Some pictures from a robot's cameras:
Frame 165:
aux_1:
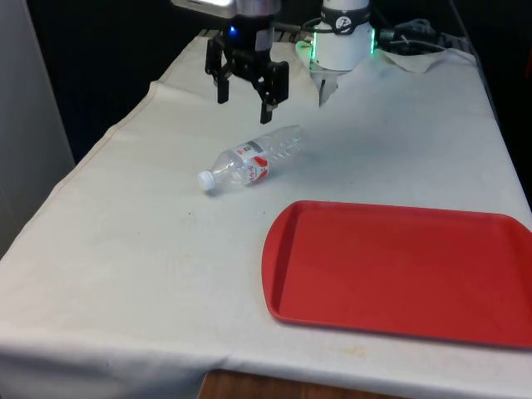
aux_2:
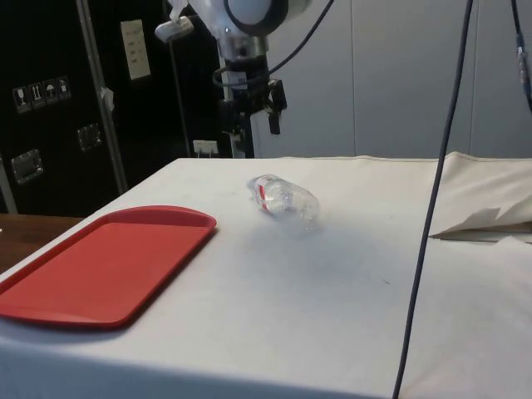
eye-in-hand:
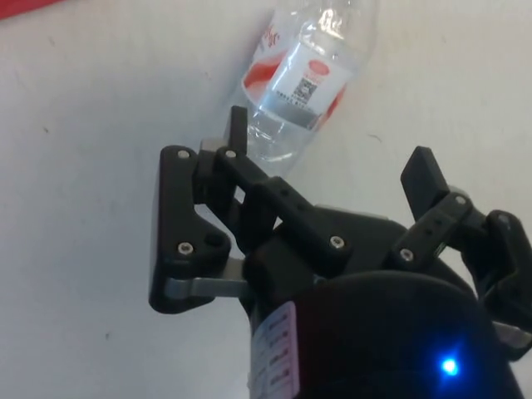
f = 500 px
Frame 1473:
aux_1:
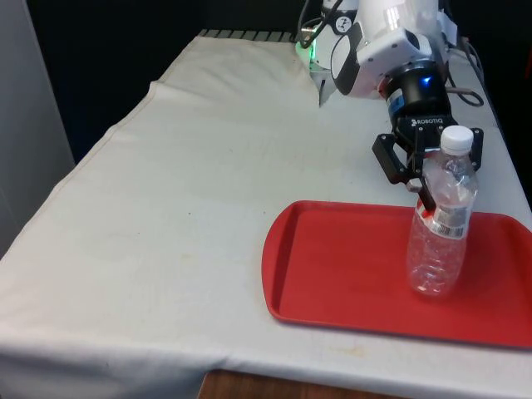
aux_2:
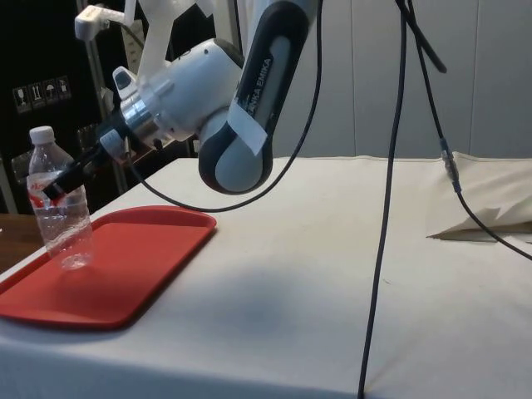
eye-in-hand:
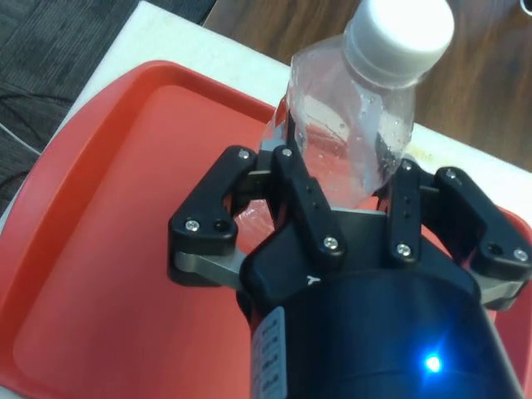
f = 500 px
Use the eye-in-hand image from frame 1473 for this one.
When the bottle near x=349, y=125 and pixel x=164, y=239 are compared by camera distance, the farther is pixel x=164, y=239.
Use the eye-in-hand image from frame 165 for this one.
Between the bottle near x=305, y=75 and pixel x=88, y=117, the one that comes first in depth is the bottle near x=305, y=75.
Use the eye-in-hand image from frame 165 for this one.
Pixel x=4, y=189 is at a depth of 40cm.
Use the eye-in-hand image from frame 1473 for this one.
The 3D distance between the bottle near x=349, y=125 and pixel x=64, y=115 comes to 116cm.
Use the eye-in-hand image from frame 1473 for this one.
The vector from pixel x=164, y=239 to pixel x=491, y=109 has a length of 35cm.
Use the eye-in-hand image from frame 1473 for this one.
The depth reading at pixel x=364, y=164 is 19cm.
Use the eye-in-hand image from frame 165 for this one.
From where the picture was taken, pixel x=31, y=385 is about 57cm away.
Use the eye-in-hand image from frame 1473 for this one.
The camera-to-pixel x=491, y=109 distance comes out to 50cm.
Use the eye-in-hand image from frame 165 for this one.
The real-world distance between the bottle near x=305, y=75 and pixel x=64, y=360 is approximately 42cm.
